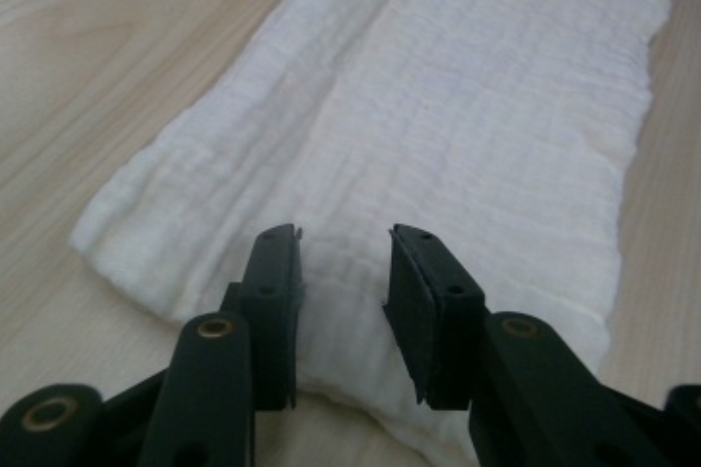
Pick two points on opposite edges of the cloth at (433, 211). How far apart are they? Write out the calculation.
Real span ≈ 15.9 cm
Endpoints: (135, 156), (615, 245)
Span in the image = √((615 − 135)² + (245 − 156)²) = 488 px
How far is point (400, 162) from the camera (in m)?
0.14
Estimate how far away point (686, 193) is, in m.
0.16
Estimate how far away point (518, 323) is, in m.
0.07
